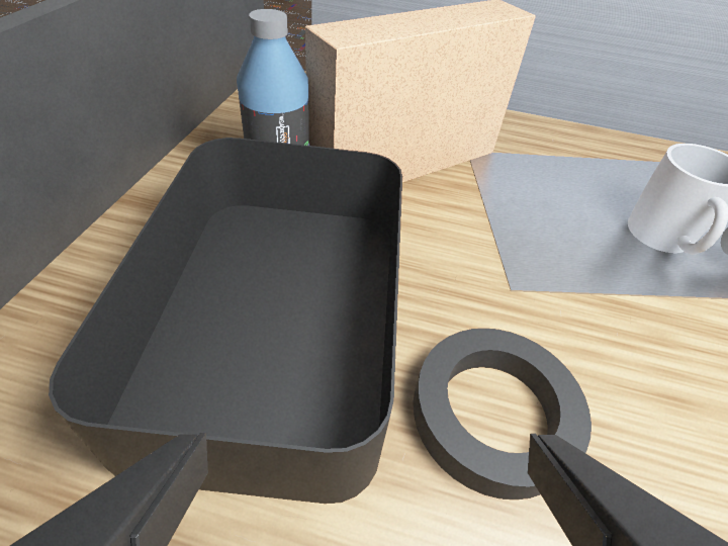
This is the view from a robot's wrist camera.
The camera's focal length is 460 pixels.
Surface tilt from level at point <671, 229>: 87 degrees
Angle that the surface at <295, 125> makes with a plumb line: 0 degrees
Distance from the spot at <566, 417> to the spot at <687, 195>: 25.5 cm
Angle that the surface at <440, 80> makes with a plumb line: 0 degrees
